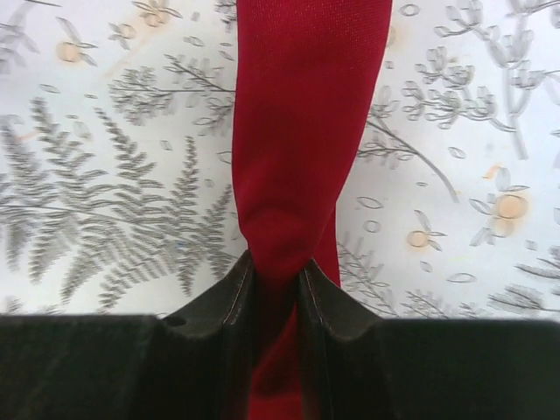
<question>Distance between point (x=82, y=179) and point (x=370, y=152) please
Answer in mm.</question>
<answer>135 mm or so.</answer>
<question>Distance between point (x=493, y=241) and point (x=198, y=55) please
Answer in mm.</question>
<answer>156 mm or so.</answer>
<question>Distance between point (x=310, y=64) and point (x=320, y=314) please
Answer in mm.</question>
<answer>82 mm or so.</answer>
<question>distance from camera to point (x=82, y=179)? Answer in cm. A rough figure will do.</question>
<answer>Roughly 16 cm from the viewpoint.</answer>
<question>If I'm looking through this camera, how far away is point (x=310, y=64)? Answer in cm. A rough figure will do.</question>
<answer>Close to 12 cm.</answer>
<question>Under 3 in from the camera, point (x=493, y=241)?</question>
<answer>No</answer>
